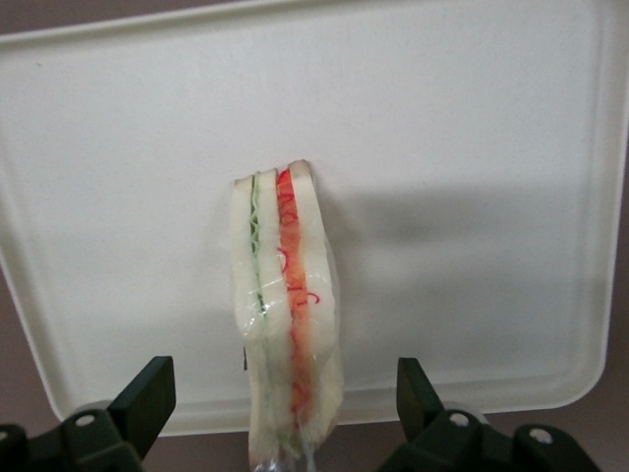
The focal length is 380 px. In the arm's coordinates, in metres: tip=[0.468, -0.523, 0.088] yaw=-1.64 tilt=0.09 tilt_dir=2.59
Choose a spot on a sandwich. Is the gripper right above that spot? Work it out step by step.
Sandwich: pixel (285, 294)
Spot straight below the gripper: (291, 349)
Offset right in the picture ≈ -0.003 m
Offset up in the picture ≈ 0.024 m
Picture right, in the arm's axes = (cos(yaw), sin(yaw)) = (cos(-1.64), sin(-1.64)) = (-0.069, -0.998)
Picture up, in the arm's axes = (-sin(yaw), cos(yaw)) = (0.998, -0.069)
Move = offset right × picture right + offset up × picture up = -0.003 × (-0.069, -0.998) + 0.024 × (0.998, -0.069) = (0.024, 0.001) m
Goal = tip + move = (0.468, -0.523) + (0.024, 0.001) = (0.492, -0.522) m
Length of the move = √(0.024² + 0.001²) = 0.024 m
Lined up (within 0.02 m)? 0.024 ≥ 0.02, so no
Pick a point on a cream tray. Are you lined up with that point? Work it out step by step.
Cream tray: pixel (472, 148)
Spot straight below the gripper: (291, 349)
Offset right in the picture ≈ 0.101 m
Offset up in the picture ≈ 0.088 m
Picture right, in the arm's axes = (cos(yaw), sin(yaw)) = (cos(-1.64), sin(-1.64)) = (-0.069, -0.998)
Picture up, in the arm's axes = (-sin(yaw), cos(yaw)) = (0.998, -0.069)
Move = offset right × picture right + offset up × picture up = 0.101 × (-0.069, -0.998) + 0.088 × (0.998, -0.069) = (0.081, -0.107) m
Goal = tip + move = (0.468, -0.523) + (0.081, -0.107) = (0.549, -0.630) m
Length of the move = √(0.081² + (-0.107)²) = 0.134 m
Lined up (within 0.02 m)? 0.134 ≥ 0.02, so no
